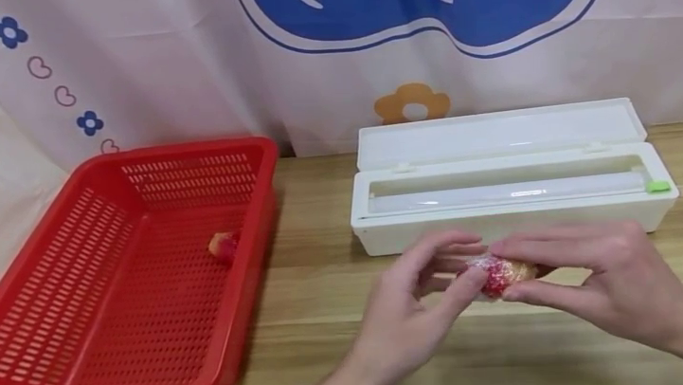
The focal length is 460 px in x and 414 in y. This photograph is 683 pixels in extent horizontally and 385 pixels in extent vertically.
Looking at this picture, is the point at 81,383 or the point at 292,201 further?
the point at 292,201

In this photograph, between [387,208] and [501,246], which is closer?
[501,246]

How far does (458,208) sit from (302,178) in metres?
0.276

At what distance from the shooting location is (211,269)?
23.52 inches

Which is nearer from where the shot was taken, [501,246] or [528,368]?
[501,246]

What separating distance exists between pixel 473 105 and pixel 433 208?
211 mm

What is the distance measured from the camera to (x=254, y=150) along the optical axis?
598 millimetres

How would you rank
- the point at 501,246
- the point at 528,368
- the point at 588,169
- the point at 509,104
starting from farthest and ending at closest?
the point at 509,104, the point at 588,169, the point at 528,368, the point at 501,246

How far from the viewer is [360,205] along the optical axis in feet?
1.702

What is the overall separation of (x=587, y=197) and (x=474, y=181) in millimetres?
126

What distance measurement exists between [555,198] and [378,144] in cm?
21.9

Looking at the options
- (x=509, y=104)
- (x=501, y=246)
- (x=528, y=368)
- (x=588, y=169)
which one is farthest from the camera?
(x=509, y=104)

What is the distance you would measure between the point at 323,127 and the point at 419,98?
0.144m

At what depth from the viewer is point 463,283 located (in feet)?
1.022

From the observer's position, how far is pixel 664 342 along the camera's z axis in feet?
0.860

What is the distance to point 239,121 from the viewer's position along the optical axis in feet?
2.125

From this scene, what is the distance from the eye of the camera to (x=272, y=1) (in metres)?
0.496

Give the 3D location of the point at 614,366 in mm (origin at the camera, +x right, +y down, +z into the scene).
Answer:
(257, 182, 393)

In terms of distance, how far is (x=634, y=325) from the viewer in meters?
0.264

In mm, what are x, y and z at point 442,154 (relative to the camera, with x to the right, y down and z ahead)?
(119, -50, 526)

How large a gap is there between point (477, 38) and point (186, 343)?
51.2 cm

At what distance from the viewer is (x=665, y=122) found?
585 millimetres

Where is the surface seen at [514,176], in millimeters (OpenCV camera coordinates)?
(200, -21, 507)
